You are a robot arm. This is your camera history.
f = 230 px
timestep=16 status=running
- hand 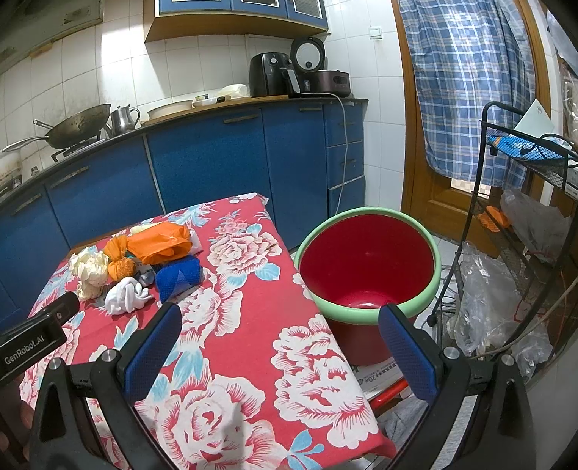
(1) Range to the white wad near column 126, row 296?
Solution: Approx. 227 mm.
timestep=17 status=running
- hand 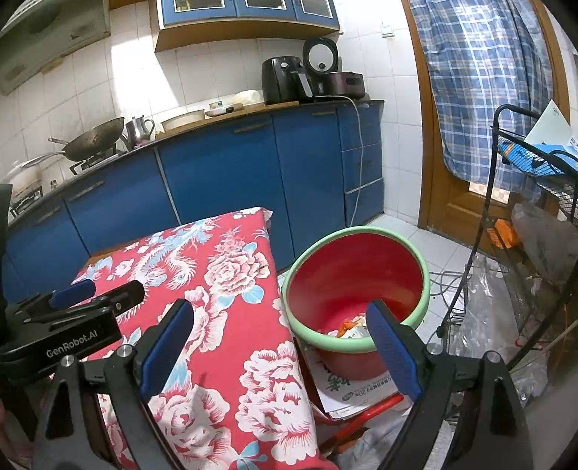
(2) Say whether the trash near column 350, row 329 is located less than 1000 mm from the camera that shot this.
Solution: Yes.
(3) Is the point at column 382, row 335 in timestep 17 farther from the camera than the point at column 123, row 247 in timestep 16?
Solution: No.
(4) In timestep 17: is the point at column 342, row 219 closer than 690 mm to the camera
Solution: No.
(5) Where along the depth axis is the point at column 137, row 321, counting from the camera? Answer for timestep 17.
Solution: Approx. 302 mm.
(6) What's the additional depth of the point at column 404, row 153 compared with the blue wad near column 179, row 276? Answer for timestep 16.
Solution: Approx. 959 mm.
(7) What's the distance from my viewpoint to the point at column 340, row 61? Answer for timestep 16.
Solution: Approx. 1201 mm.
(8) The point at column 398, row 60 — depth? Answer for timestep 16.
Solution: Approx. 940 mm.
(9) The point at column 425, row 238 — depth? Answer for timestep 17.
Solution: Approx. 1258 mm.
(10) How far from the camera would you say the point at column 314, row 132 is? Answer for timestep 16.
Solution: Approx. 1070 mm.
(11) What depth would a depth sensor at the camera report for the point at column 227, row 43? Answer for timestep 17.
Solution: Approx. 1018 mm.
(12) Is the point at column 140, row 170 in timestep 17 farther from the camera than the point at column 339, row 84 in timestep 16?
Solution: No.
